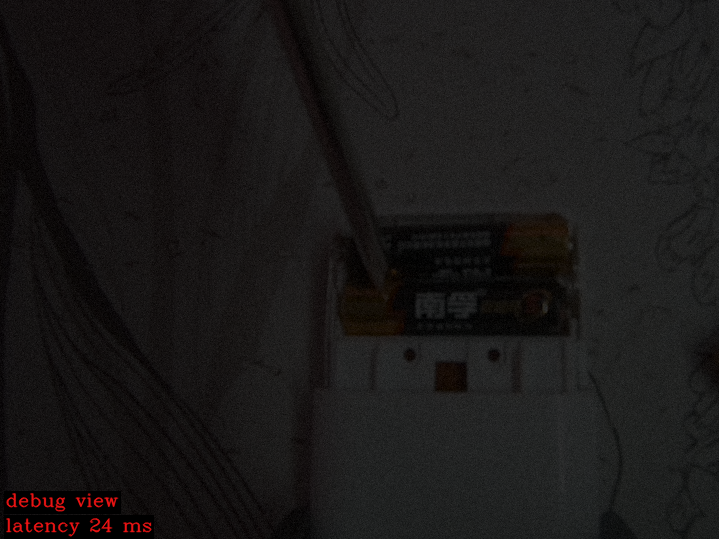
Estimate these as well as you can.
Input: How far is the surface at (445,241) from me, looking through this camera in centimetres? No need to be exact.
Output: The distance from the camera to the surface at (445,241) comes out to 9 cm.
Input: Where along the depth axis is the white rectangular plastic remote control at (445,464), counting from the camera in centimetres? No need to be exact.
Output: The distance from the camera to the white rectangular plastic remote control at (445,464) is 8 cm.
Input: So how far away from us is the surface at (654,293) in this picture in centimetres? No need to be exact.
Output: The surface at (654,293) has a depth from the camera of 9 cm.
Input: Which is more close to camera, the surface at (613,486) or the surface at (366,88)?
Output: The nearer to the camera, of the surface at (613,486) and the surface at (366,88), is the surface at (613,486).
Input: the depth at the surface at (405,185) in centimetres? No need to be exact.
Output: The surface at (405,185) is at a depth of 11 cm.
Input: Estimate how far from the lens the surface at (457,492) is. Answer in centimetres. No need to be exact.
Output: Relative to the camera, the surface at (457,492) sits at a depth of 8 cm.
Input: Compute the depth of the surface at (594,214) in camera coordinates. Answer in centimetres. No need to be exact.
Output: The distance from the camera to the surface at (594,214) comes out to 9 cm.
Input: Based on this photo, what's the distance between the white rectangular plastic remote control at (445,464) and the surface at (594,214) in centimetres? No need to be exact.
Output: In the real scene, the white rectangular plastic remote control at (445,464) and the surface at (594,214) are separated by 6 cm, point to point.
